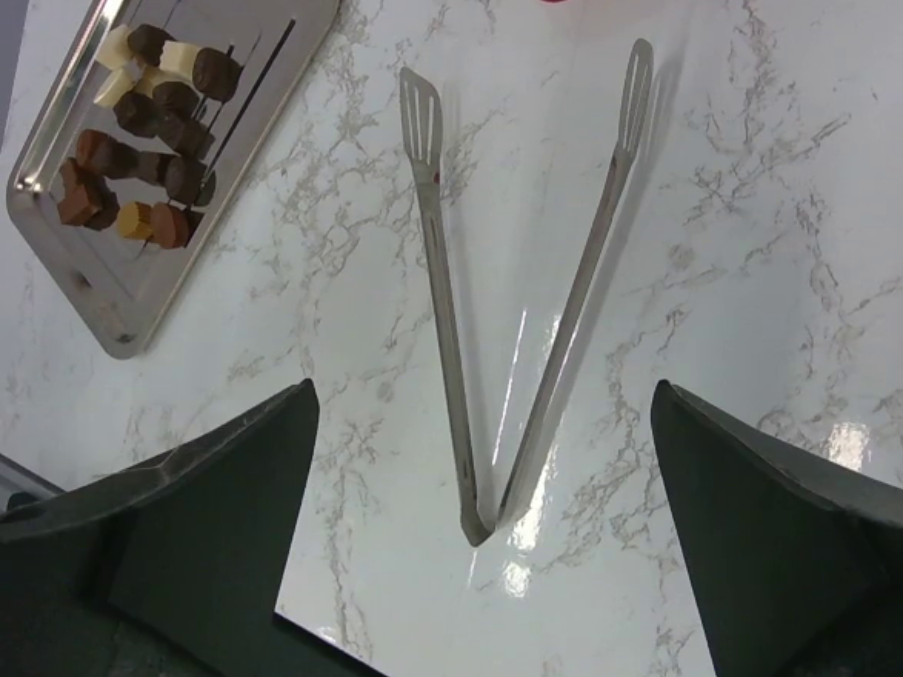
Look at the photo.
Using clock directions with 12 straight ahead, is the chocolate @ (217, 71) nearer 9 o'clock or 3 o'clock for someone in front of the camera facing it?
3 o'clock
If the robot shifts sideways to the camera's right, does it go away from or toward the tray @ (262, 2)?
Away from
